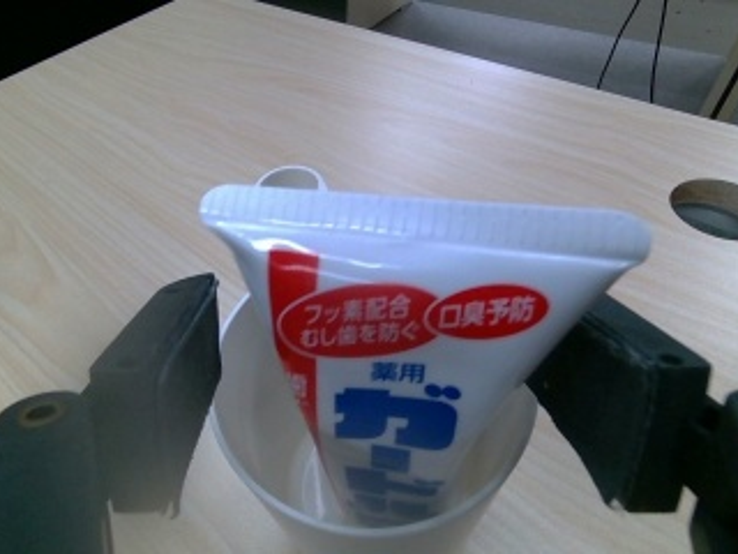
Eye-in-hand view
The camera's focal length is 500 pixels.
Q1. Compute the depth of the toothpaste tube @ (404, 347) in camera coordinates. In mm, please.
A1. It's 75 mm away.

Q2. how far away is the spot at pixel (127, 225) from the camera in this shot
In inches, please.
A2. Looks like 11.7 in.

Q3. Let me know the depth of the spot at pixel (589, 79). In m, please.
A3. About 1.468 m from the camera.

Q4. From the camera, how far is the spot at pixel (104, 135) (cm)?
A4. About 36.6 cm.

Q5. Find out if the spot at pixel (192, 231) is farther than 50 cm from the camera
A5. no

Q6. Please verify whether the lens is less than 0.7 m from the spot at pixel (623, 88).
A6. no

